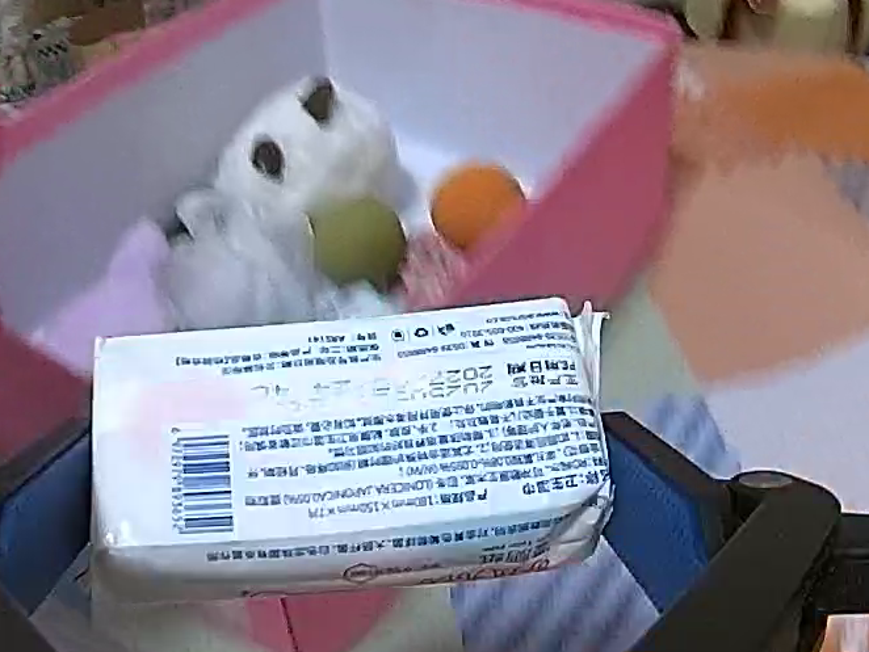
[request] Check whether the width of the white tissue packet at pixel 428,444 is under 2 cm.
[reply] no
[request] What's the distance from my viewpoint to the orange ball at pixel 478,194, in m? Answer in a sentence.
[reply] From the lens, the orange ball at pixel 478,194 is about 0.406 m away.
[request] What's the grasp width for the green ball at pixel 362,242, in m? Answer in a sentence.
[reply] For the green ball at pixel 362,242, the width is 0.039 m.
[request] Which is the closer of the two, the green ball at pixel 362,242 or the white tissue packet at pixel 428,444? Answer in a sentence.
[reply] Between the white tissue packet at pixel 428,444 and the green ball at pixel 362,242, the nearer to the camera turns out to be the white tissue packet.
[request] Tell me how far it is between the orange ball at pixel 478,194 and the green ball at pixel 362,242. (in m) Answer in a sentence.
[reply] Measured point to point, the orange ball at pixel 478,194 and the green ball at pixel 362,242 are 0.052 m apart.
